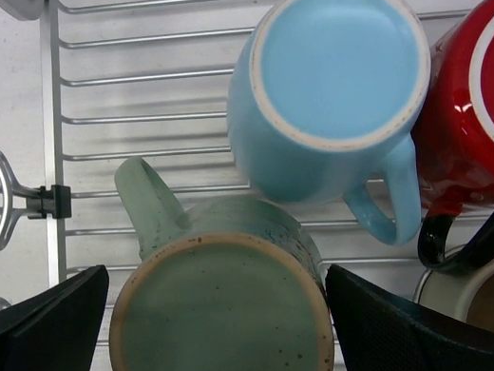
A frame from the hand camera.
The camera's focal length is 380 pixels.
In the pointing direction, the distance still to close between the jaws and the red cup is 29 millimetres.
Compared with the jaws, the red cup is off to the right.
